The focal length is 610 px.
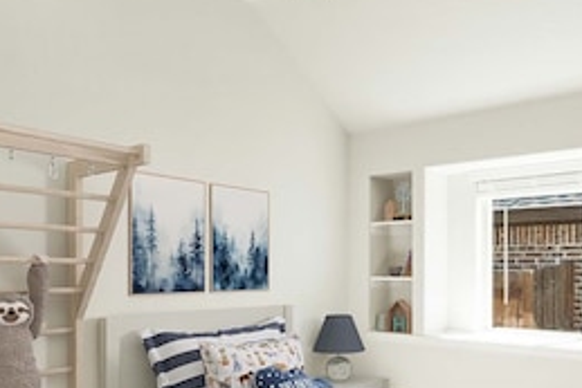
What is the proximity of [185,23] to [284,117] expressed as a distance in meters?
0.84

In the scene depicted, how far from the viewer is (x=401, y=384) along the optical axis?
398 centimetres

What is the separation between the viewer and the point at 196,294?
135 inches

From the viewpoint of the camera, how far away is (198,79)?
11.7 feet

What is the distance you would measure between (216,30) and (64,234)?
1.46 metres

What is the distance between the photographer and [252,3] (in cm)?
385

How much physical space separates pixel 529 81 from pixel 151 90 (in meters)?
2.06

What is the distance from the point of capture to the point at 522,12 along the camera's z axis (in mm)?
3060

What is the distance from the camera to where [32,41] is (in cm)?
295

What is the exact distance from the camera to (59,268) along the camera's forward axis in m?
2.92

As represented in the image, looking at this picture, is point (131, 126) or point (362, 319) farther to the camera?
point (362, 319)

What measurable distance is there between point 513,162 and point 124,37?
2.32 meters

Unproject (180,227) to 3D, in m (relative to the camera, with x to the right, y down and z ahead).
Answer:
(-0.56, 0.20, 3.39)

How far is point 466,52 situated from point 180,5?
1.56 metres

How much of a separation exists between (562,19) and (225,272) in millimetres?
2240

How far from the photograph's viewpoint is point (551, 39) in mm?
3119

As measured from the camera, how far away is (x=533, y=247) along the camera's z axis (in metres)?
4.02

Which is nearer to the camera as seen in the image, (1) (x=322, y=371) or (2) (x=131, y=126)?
(2) (x=131, y=126)

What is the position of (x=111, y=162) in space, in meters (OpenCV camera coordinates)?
(-0.70, -0.11, 2.63)

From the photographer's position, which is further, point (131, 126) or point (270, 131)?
point (270, 131)

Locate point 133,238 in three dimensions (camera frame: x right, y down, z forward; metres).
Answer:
(-0.76, 0.24, 3.20)
